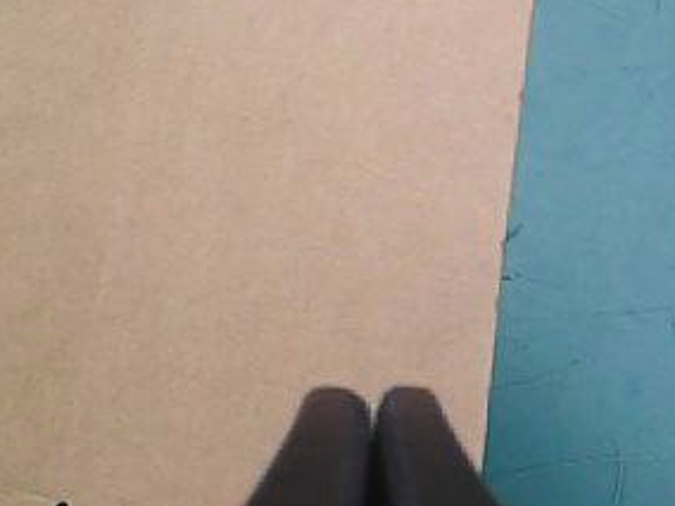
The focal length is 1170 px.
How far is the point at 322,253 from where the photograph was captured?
29.7 cm

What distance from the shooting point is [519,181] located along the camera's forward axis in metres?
0.295

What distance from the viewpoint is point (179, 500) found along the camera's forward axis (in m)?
0.296

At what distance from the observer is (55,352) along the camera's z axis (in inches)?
11.84

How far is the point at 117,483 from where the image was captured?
29.7 centimetres

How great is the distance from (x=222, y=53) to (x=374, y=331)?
0.083 meters

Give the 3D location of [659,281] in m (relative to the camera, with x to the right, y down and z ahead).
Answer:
(0.079, 0.007, 0.289)

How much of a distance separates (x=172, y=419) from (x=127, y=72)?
90mm

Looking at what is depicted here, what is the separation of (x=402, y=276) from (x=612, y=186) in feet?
0.187

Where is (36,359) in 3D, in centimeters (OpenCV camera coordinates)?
(-7.6, 2.7, 30.1)

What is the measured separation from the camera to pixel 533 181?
0.967ft

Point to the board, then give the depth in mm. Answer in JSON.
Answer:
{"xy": [74, 3], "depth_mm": 311}

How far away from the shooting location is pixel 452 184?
0.296m

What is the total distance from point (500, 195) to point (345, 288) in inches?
1.78

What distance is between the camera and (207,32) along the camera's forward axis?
0.306 meters
